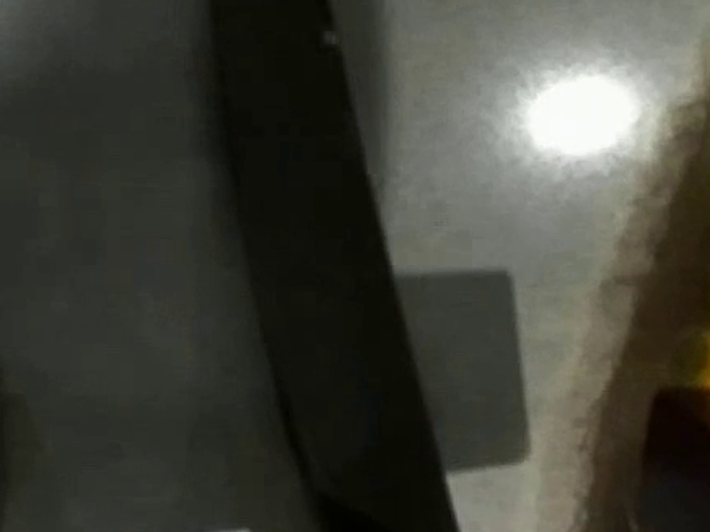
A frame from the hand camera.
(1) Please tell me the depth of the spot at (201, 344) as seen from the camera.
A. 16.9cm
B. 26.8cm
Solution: A. 16.9cm
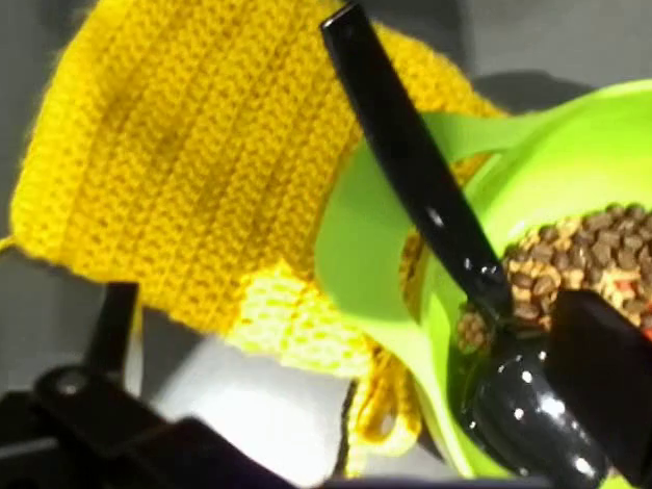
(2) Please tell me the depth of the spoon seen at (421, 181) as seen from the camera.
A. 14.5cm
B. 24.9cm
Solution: B. 24.9cm
